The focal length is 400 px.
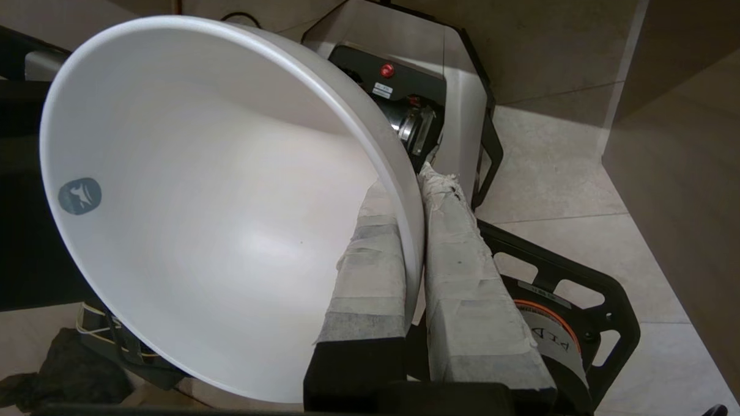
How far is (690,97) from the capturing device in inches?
20.28

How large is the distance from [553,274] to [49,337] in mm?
2581

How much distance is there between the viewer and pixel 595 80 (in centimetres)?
90.8

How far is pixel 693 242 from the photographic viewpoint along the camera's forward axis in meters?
0.431

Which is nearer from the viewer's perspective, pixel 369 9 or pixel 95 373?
pixel 369 9

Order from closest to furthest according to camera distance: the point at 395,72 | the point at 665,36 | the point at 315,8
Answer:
the point at 665,36 → the point at 395,72 → the point at 315,8

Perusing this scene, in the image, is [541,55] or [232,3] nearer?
[541,55]

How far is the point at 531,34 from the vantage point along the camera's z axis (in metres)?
0.922

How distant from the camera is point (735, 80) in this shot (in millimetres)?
414

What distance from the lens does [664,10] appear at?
0.694 m

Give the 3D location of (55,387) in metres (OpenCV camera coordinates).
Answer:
(-1.579, 0.903, 2.000)

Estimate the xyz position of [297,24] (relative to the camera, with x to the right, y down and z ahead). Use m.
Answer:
(-0.207, -0.526, 1.126)

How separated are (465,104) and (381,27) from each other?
23.8cm

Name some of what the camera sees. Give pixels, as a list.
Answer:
- dish (199, 198)

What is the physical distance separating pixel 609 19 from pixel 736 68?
0.531 m

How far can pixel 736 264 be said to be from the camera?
35.3 cm

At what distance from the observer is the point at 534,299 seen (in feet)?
1.010

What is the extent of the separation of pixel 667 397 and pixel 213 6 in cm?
179.5
